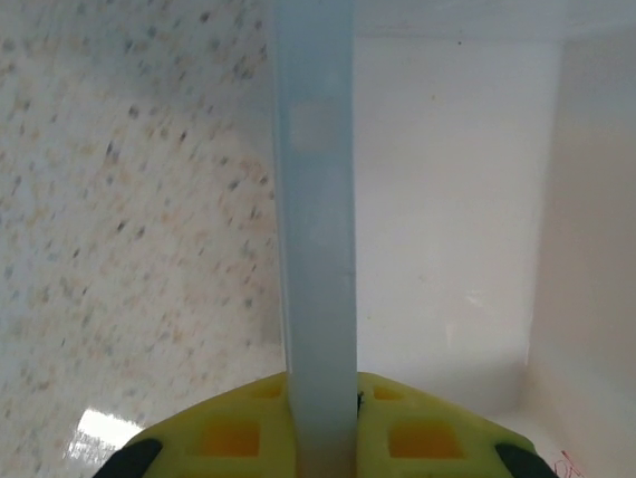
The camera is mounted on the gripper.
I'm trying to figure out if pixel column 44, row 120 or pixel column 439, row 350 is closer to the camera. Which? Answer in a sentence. Pretty sure it's pixel column 44, row 120.
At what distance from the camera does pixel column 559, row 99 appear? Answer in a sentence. I'd estimate 156 millimetres.
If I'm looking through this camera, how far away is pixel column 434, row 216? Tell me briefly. Close to 159 millimetres.
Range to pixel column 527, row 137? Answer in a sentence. The camera is 158 millimetres from pixel column 527, row 137.
